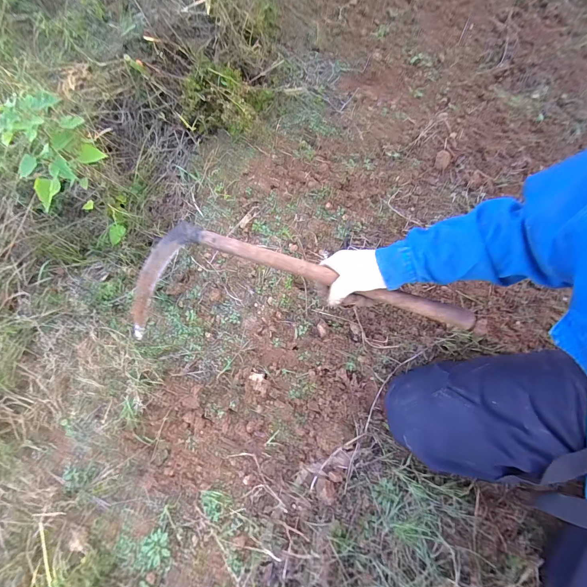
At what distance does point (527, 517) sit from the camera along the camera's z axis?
637 mm

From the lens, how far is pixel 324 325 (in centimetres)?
63.5

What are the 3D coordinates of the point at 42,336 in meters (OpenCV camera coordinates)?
(-0.520, 0.086, 0.665)

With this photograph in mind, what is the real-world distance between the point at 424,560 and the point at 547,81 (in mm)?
1169

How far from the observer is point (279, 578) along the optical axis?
1.746 feet

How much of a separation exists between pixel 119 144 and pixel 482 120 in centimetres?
95.7

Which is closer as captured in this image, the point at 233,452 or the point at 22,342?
the point at 233,452

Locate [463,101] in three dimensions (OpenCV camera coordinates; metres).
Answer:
(0.440, -0.498, 0.800)

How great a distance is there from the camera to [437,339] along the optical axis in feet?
2.060

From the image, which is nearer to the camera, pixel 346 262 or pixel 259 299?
pixel 346 262

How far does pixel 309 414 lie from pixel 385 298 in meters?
0.254

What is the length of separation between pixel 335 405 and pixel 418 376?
0.157m

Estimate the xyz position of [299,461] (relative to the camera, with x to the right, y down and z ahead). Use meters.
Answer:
(0.010, 0.297, 0.580)

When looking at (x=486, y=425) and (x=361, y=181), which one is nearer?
(x=486, y=425)

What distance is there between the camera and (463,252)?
0.442 meters

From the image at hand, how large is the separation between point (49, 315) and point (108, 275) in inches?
5.48

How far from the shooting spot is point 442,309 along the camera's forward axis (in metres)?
0.520

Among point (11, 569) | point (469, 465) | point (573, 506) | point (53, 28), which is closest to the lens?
point (573, 506)

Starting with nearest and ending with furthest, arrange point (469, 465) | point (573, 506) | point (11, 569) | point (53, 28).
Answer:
point (573, 506) < point (469, 465) < point (11, 569) < point (53, 28)

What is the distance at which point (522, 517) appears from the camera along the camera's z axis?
0.628 m

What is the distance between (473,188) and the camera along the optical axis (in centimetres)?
73.0

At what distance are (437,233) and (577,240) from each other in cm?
22.0

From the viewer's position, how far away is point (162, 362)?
0.662 metres
